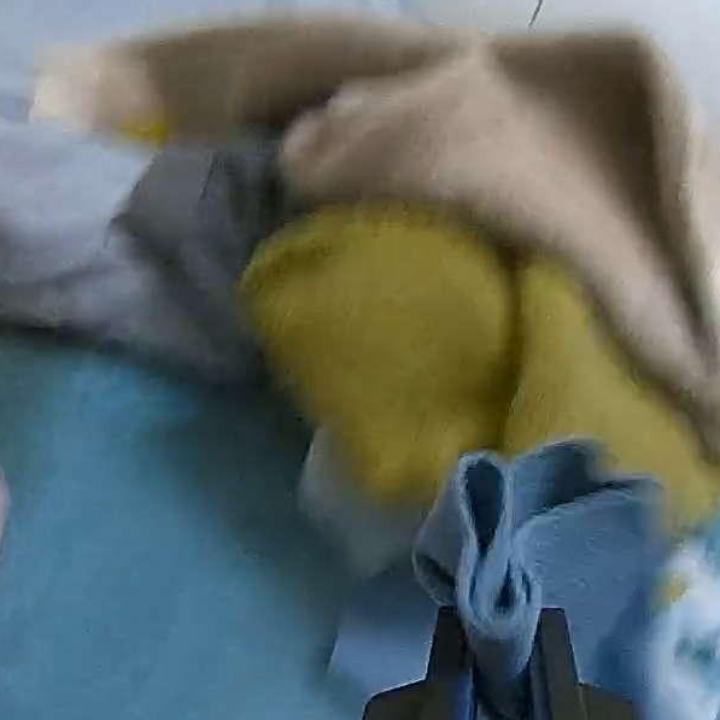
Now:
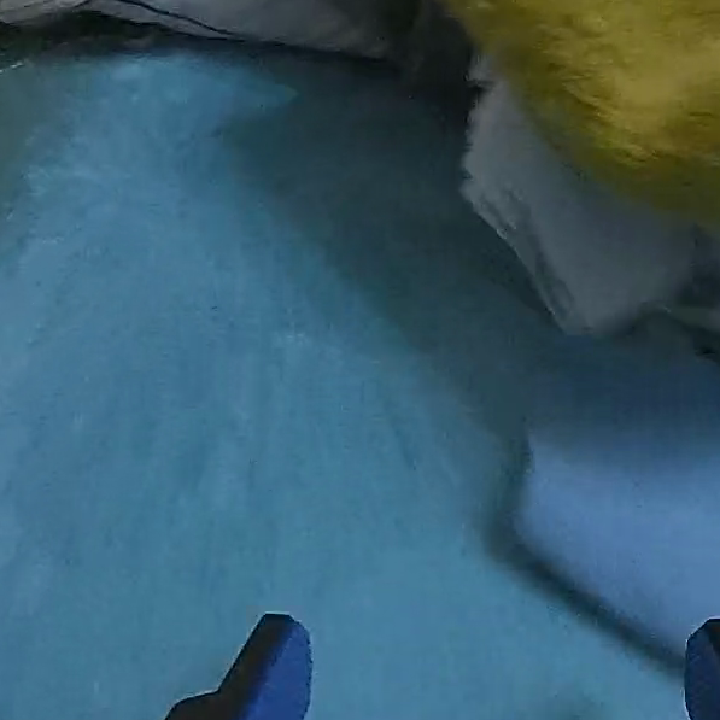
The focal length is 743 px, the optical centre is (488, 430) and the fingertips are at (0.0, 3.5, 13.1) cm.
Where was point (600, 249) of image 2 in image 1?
[371, 532]
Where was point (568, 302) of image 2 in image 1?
[354, 563]
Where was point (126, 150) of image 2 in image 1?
[93, 441]
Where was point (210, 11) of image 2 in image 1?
[143, 341]
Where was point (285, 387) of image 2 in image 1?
[198, 606]
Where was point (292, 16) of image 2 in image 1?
[195, 353]
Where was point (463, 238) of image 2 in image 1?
[298, 521]
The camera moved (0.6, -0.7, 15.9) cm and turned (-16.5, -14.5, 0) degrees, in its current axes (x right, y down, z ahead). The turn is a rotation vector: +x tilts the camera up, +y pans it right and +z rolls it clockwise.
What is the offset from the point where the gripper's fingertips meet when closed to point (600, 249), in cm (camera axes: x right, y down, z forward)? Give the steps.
Match in image 1: (371, 532)
Lens distortion: too large to triangulate
Estimated depth ≈ 17.4 cm
Right of the camera ≈ 2.7 cm
Down from the camera ≈ -4.4 cm
From the fingertips = (right, down, depth) - fingertips = (2.7, -4.4, 17.4) - (0.0, 3.5, 13.1) = (2.7, -7.9, 4.3) cm
Between the fingers? no
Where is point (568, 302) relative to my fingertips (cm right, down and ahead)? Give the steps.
Match in image 1: (354, 563)
Lens distortion: too large to triangulate
Estimated depth ≈ 18.1 cm
Right of the camera = (x - centre x) × depth / focal length = (568 - 488) × 18.1 / 743 = 1.9 cm
Down from the camera = (y - centre y) × depth / focal length = (302 - 430) × 18.1 / 743 = -3.1 cm
From the fingertips = (right, down, depth) - fingertips = (1.9, -3.1, 18.1) - (0.0, 3.5, 13.1) = (1.9, -6.6, 5.0) cm
Between the fingers? no
